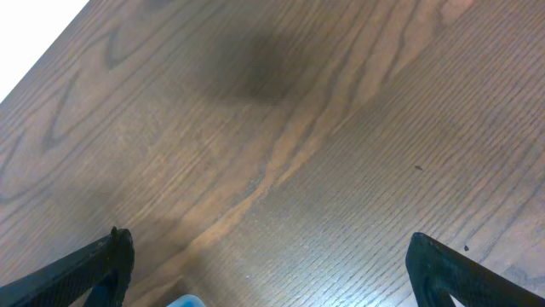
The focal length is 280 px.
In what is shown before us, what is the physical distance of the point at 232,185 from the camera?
29.0cm

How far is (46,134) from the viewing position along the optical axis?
1.163 feet

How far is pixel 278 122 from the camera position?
0.285 meters

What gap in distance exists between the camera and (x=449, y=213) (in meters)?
0.241

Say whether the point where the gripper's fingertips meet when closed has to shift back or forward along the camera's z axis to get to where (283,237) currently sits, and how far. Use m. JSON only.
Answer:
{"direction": "forward", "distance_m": 0.178}

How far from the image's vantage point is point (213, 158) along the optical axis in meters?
0.298

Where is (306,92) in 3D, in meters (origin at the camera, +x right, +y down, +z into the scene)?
(0.038, -0.061, 0.281)

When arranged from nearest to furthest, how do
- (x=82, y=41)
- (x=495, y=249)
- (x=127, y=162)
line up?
(x=495, y=249) < (x=127, y=162) < (x=82, y=41)

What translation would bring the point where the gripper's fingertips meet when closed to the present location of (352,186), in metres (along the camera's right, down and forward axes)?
(0.078, -0.003, 0.168)

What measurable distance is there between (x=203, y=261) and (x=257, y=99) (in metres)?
0.180

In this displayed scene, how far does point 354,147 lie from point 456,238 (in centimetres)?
11.7

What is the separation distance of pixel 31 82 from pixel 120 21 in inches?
5.97

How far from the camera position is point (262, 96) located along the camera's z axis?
0.957 ft

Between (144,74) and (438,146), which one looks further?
(144,74)

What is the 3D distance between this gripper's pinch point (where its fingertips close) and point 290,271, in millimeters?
193

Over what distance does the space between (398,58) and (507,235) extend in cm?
18.0

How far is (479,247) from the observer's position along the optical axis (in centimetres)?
23.4

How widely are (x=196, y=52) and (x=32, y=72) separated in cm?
24.2

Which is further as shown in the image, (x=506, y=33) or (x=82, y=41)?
(x=82, y=41)

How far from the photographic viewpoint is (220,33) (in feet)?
1.018

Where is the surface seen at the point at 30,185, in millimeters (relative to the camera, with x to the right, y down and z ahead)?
(-310, 43, 353)

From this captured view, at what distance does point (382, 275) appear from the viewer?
0.249 m

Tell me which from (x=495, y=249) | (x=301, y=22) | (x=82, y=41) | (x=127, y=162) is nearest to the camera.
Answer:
(x=495, y=249)

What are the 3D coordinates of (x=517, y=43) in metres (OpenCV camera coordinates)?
(0.218, -0.095, 0.241)

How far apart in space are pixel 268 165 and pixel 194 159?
0.084 m

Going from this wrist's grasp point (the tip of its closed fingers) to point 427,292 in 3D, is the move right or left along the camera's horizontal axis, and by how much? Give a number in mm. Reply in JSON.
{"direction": "right", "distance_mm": 49}

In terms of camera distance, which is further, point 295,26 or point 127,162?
point 127,162
